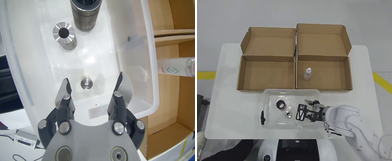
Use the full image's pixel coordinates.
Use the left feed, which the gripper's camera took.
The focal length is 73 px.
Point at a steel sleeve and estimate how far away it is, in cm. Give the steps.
Location: (64, 35)
Edge pixels: (58, 43), (73, 28)
Apparent span = √((73 - 58)² + (43 - 28)²) = 21 px
Real span ≈ 3.6 cm
Depth = focal length × real span / apparent span = 73 × 3.6 / 21 = 12.5 cm
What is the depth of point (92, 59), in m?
0.187
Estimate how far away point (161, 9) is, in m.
0.188
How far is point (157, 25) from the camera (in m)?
0.192
